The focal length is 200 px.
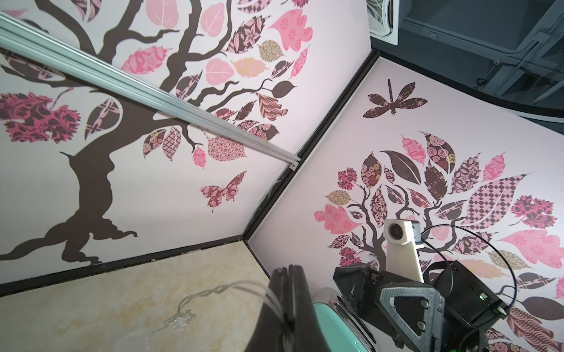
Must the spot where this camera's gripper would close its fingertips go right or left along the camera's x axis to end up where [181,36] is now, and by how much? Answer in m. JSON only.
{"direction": "left", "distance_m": 0.180}

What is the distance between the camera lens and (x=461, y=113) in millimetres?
659

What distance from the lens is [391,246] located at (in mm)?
298

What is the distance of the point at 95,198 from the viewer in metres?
0.414

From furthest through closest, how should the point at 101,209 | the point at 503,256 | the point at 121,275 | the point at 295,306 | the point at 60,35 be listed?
the point at 503,256 → the point at 121,275 → the point at 101,209 → the point at 60,35 → the point at 295,306

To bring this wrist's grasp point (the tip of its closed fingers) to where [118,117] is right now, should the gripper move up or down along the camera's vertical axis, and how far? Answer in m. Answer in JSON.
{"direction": "up", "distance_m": 0.138}

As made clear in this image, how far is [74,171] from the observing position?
14.18 inches

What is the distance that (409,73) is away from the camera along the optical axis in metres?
0.753

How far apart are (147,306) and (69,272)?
0.179 m

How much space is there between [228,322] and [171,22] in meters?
0.680

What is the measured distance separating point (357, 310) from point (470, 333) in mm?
155

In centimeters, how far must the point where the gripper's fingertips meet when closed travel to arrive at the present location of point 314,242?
77.6

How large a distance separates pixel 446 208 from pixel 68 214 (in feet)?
3.256

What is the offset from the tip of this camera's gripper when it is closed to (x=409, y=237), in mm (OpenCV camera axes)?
(177, 40, 184)

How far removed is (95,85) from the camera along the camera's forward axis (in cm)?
31.0

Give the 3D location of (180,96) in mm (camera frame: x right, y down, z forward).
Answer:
(-216, -141, 411)

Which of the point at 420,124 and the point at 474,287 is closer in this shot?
the point at 474,287

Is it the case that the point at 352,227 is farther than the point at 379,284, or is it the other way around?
the point at 352,227

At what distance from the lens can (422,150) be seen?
69.5 cm

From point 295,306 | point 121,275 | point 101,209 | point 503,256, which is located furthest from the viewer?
point 503,256

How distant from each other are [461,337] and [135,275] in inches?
26.34

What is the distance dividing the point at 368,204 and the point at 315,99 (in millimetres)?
423

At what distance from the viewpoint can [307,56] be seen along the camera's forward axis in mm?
583

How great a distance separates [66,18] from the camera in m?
0.251

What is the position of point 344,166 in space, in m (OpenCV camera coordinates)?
(0.248, -0.011, 0.813)

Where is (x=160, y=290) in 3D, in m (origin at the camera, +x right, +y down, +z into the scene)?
(-0.322, 0.297, 0.514)

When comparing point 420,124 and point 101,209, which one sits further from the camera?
point 420,124
